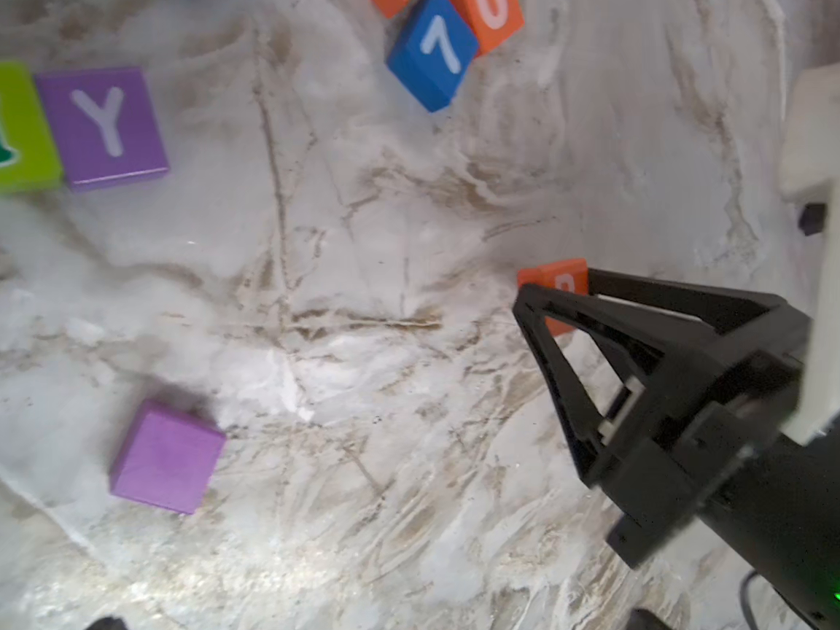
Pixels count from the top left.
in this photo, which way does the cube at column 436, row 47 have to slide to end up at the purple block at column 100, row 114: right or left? left
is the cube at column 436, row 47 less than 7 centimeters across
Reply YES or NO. YES
